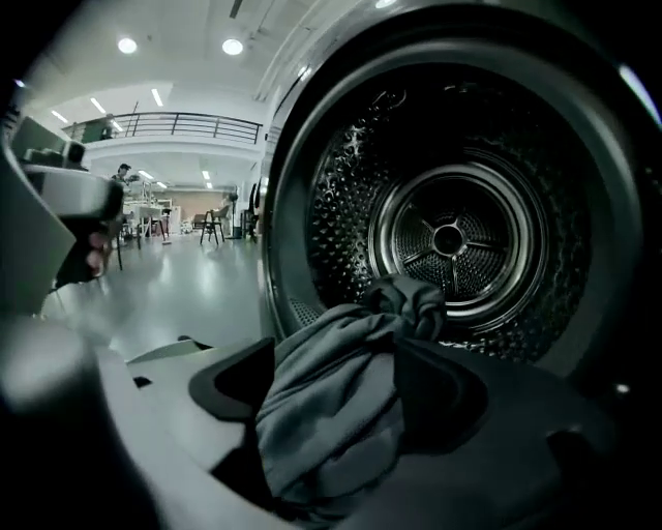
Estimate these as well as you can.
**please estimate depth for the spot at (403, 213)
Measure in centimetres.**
~54.8cm

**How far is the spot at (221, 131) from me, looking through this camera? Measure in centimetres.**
~323.2cm

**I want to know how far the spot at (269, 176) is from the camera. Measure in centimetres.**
~26.4cm

